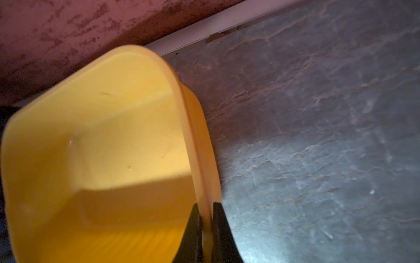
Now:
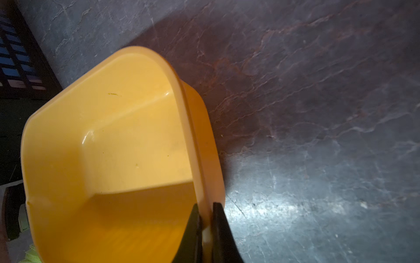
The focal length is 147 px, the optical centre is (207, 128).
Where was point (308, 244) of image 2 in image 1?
out of view
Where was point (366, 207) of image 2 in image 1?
out of view
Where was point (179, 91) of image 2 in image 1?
moved
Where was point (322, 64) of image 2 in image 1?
out of view
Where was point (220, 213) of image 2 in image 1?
on the gripper
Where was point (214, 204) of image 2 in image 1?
on the gripper
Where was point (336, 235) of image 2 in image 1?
out of view
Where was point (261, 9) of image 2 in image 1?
out of view
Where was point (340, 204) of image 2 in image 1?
out of view
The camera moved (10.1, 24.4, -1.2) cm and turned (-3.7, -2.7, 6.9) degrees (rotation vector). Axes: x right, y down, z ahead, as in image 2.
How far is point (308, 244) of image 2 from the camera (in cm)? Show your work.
In image 1: out of view, so can't triangulate
Depth by eye ≈ 13.1 cm
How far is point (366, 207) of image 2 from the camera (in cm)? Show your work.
In image 1: out of view, so can't triangulate
Depth by eye ≈ 11.4 cm
